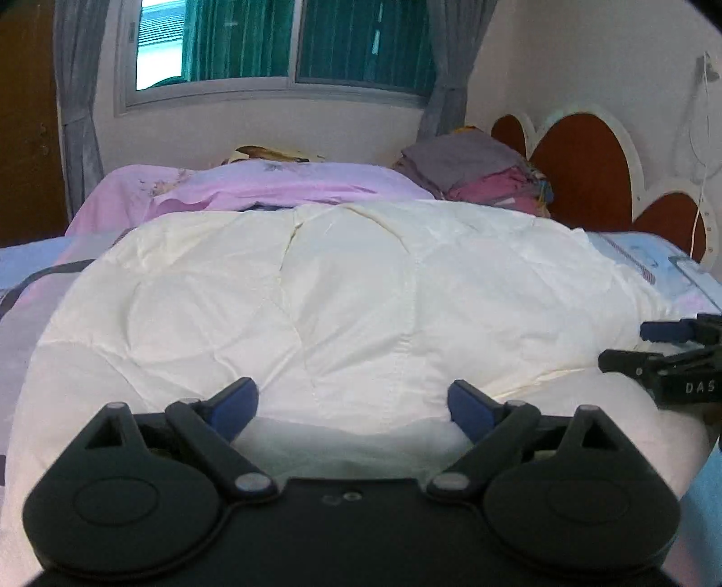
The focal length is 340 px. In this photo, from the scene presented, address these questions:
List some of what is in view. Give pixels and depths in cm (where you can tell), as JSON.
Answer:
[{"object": "cream quilted cover", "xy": [343, 298]}, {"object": "pink blanket", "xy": [271, 190], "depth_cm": 50.9}]

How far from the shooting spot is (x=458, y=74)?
1370 mm

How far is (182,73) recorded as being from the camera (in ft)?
3.703

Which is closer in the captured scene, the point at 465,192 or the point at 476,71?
the point at 465,192

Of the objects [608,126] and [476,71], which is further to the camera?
[476,71]

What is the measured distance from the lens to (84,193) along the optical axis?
1.110 m

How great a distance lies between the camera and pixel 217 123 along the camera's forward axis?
127.5cm

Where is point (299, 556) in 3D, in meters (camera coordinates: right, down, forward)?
(-0.009, 0.039, 0.042)

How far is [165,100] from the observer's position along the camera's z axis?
44.61 inches

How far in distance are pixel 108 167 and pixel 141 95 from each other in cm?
37.3

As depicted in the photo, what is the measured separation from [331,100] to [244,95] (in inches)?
16.37

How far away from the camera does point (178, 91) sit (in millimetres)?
1146

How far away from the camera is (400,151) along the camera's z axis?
1.610 metres

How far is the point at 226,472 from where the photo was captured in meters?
0.063

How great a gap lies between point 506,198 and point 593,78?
0.794m

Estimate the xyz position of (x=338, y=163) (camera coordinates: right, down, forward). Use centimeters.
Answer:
(-3.4, -30.8, 68.3)

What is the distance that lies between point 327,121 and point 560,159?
109.6 cm

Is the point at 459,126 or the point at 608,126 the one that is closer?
the point at 608,126
